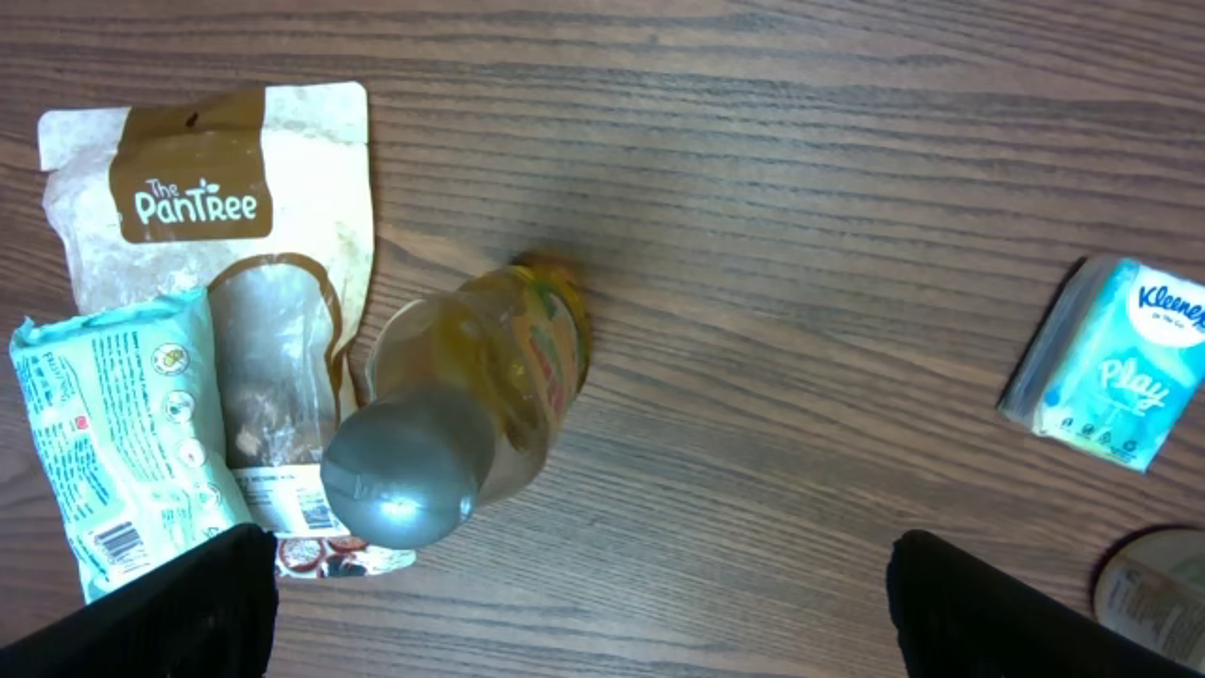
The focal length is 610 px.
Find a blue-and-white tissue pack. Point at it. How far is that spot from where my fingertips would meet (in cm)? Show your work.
Where the fingertips would meet: at (595, 560), depth ≈ 9.5 cm
Blue-and-white tissue pack: at (1113, 362), depth ≈ 23.4 cm
Ahead = object depth - fingertip depth = 23.4 - 9.5 = 13.9 cm
Right of the fingertips ≈ 20.0 cm
Down from the fingertips ≈ -2.5 cm
Total distance = √(ahead² + right² + down²) = √(13.9² + 20.0² + (-2.5)²) = 24.5 cm
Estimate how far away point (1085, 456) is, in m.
0.268
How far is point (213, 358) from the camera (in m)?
0.262
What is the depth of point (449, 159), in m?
0.268
